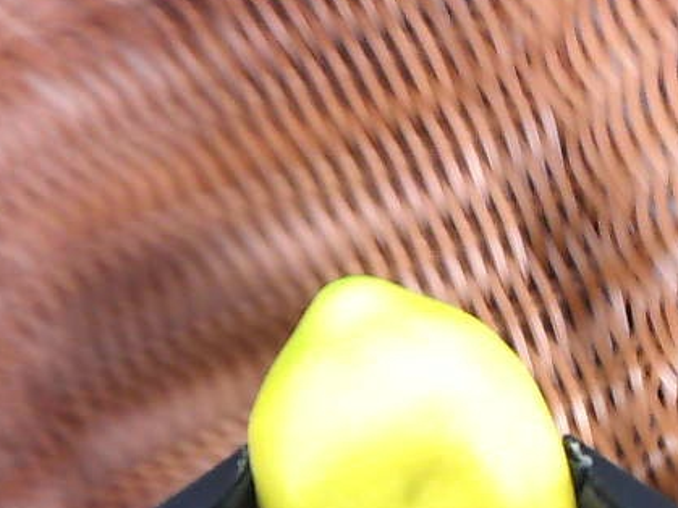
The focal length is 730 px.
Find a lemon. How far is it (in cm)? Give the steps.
Pixel: (415, 494)
Edge pixels: (259, 506), (569, 476)
Apparent size = √((569 − 259)² + (506 − 476)²) = 311 px
True size ≈ 4.7 cm
Distance from the camera = focal length × true size ÷ apparent size = 730 × 4.7 ÷ 311 = 11.0 cm
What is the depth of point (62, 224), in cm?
16.5
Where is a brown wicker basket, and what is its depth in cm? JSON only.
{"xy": [617, 138], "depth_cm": 15.5}
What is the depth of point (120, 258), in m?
0.17
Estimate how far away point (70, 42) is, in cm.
16.3
